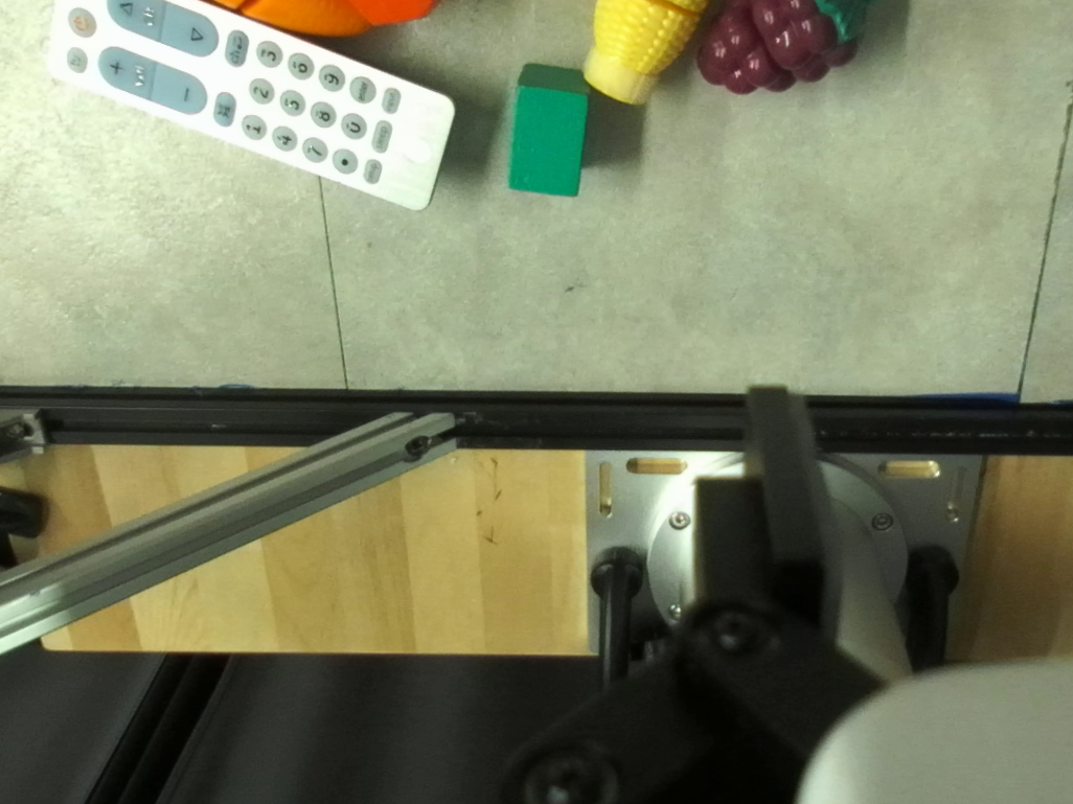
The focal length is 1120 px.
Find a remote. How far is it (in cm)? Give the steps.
Location: (152, 48)
Edges: (54, 11), (441, 156)
Apparent span = sqrt((441 - 54)^2 + (156 - 11)^2) = 413 px
Real span ≈ 14.9 cm
Distance from the camera = focal length * real span / apparent span = 1120 * 14.9 / 413 = 40.4 cm
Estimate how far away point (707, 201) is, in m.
0.47
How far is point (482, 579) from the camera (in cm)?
56.3
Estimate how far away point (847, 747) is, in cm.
7.8
